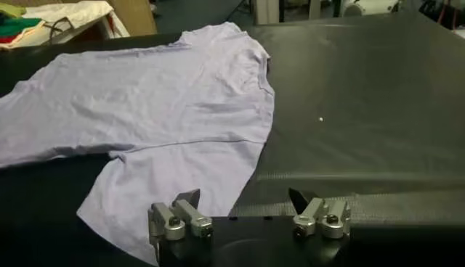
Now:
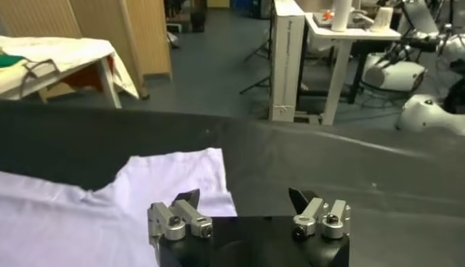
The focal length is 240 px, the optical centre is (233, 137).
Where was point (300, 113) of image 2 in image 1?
hidden
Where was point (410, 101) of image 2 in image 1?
hidden
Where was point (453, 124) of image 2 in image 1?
hidden
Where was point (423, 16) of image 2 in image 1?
out of view
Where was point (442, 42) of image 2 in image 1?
out of view
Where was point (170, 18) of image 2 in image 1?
out of view
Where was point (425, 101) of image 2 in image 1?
hidden
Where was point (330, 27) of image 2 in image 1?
out of view
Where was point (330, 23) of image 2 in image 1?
out of view
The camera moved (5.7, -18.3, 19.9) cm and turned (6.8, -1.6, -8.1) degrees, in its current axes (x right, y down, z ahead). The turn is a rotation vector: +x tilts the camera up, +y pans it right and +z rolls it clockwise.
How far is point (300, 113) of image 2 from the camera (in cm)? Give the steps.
Match in image 1: hidden, so can't triangulate
Depth ~ 203.0 cm
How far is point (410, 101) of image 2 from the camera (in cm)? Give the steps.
Match in image 1: hidden, so can't triangulate
Depth ~ 167.4 cm
